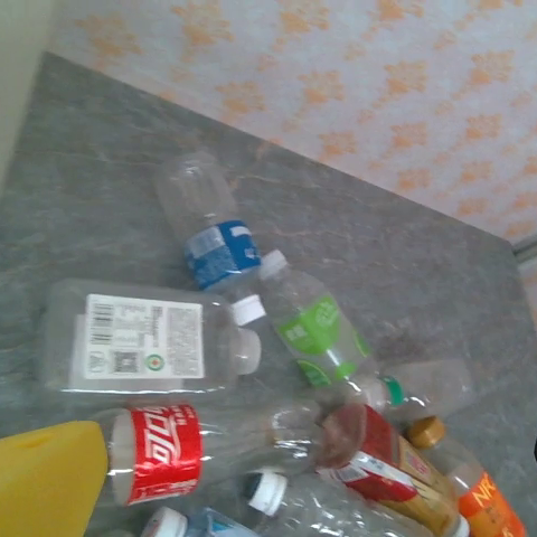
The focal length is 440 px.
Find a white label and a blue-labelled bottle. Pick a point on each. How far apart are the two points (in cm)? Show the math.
White label: at (138, 338), depth ≈ 31.7 cm
Blue-labelled bottle: at (223, 257), depth ≈ 37.8 cm
Gap across the image ≈ 7.8 cm
Depth gap = 37.8 - 31.7 = 6.1 cm
Distance = sqrt(gap across the image^2 + depth gap^2) = sqrt(7.8^2 + 6.1^2) = 9.9 cm
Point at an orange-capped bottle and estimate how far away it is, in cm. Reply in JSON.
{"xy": [483, 506], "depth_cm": 45.1}
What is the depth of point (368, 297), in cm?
55.5
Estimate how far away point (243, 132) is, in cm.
53.7
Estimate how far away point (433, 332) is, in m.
0.602
